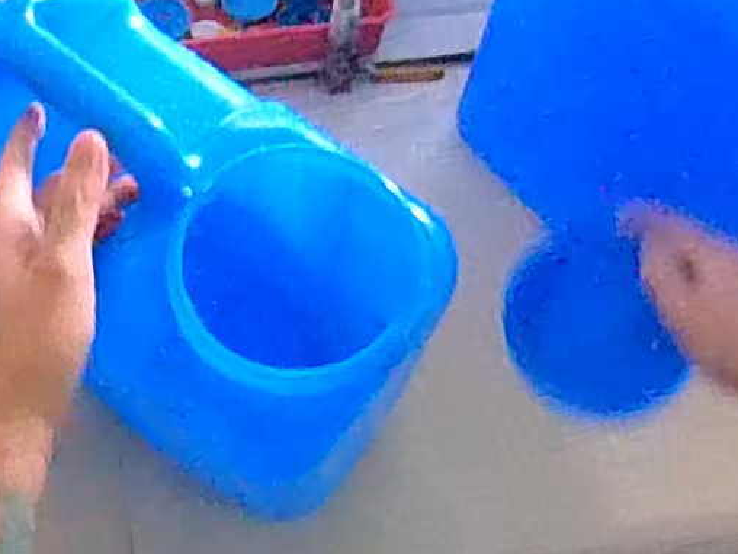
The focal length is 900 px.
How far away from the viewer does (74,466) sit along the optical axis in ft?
2.36

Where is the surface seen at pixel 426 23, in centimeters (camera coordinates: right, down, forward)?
(6.1, -28.9, 102.2)

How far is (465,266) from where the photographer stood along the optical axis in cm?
83.2

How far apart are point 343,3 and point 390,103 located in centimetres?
12.5

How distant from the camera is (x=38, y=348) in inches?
14.27

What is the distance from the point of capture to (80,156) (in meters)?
0.37

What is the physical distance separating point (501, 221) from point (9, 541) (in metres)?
0.56

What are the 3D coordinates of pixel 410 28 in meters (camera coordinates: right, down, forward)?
(0.043, -0.286, 1.029)

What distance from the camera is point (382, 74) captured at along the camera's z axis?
2.757 feet

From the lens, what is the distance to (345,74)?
34.69 inches

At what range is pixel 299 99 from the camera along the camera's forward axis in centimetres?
89.6

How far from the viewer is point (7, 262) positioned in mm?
365

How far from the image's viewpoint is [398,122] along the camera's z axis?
85.7 centimetres

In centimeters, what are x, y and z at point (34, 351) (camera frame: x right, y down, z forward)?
(-13.9, 3.1, 36.1)
